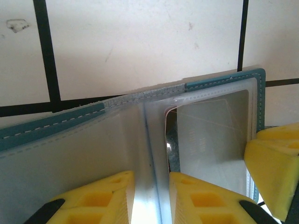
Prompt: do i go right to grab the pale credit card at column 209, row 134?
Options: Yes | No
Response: Yes

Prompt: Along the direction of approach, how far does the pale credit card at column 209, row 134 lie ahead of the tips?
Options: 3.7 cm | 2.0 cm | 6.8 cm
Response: 2.0 cm

